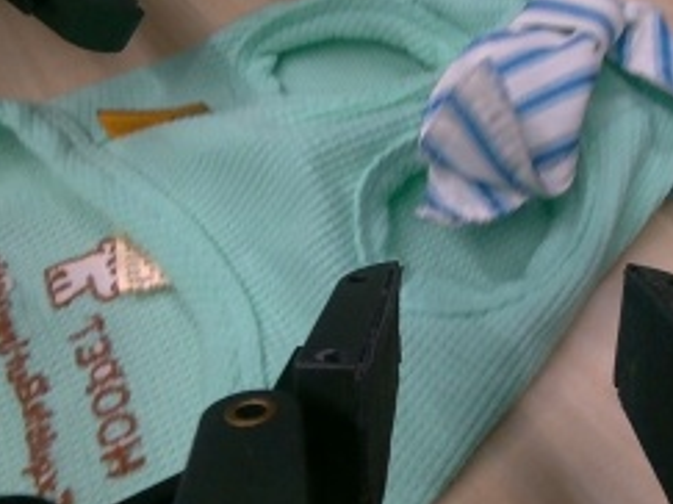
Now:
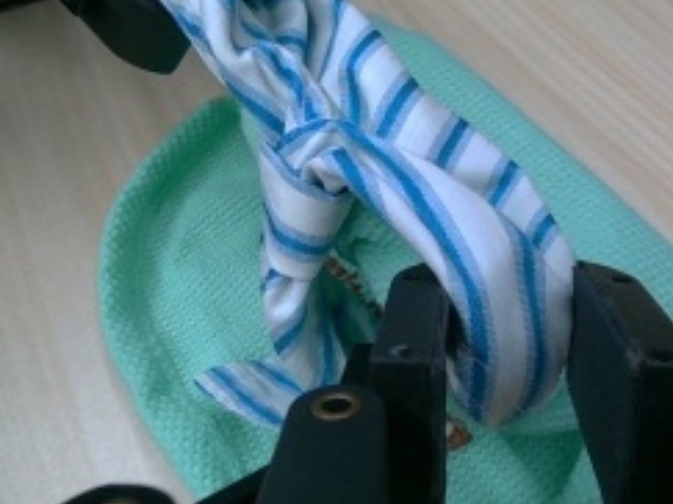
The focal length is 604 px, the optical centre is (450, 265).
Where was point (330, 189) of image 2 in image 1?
moved
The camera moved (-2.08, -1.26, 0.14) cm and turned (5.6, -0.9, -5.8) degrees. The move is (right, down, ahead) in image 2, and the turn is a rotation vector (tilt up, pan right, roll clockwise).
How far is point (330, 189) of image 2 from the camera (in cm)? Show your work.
Match in image 1: it moved, so can't triangulate
Estimated depth ≈ 9.2 cm
